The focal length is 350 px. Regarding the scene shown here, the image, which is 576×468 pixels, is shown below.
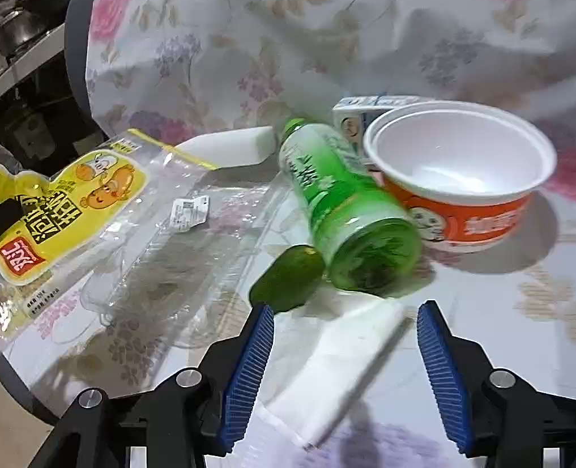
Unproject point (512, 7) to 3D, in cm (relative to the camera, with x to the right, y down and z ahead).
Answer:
(18.8, -20.2, 21.0)

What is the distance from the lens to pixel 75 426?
0.061 m

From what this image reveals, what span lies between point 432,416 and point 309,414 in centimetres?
6.9

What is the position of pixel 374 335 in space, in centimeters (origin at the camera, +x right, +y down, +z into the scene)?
(4.9, 6.0, 19.5)

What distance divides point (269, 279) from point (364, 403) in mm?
93

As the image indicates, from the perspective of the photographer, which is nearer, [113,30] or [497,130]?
[497,130]

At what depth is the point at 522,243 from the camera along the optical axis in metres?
0.230

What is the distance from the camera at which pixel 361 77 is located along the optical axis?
319mm

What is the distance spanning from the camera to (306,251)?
0.204 metres

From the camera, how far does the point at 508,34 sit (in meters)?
0.226

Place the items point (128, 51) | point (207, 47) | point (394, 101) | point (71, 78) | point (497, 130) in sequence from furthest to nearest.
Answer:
point (71, 78), point (128, 51), point (207, 47), point (394, 101), point (497, 130)

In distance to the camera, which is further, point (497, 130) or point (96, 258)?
point (497, 130)

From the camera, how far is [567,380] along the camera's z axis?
141 mm

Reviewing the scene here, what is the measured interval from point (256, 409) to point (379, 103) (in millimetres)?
276

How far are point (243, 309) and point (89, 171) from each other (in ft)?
0.494

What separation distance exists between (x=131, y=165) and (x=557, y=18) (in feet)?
1.222

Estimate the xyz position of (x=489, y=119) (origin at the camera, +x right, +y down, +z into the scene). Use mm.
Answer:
(173, -100, 255)

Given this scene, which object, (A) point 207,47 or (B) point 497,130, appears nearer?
(B) point 497,130

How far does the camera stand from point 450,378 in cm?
7.6

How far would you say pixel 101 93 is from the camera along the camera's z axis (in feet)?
1.442

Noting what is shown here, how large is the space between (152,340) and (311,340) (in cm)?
11.8

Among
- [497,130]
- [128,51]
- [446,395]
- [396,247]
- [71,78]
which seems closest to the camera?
[446,395]

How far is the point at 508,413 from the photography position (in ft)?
0.186
